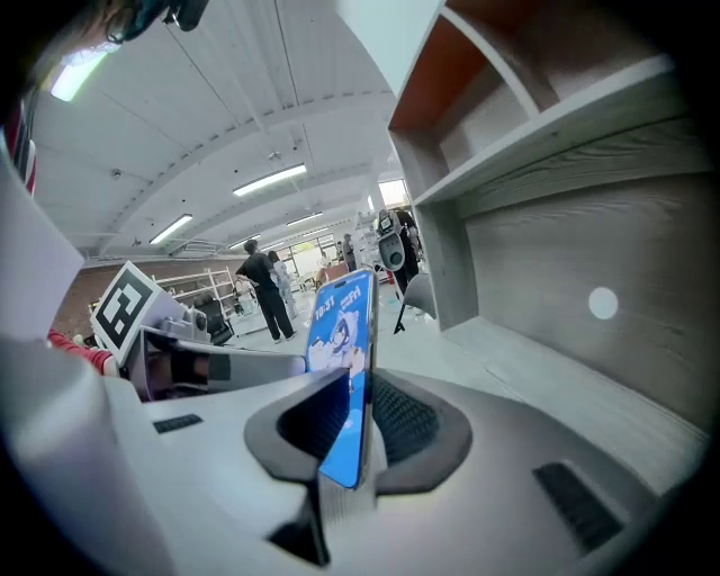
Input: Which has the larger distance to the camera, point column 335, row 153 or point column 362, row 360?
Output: point column 335, row 153
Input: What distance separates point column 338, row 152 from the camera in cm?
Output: 226.1 centimetres
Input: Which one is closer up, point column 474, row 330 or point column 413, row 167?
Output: point column 413, row 167
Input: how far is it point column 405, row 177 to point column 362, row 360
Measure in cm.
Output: 36.6 centimetres
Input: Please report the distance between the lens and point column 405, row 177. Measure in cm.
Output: 32.3 centimetres
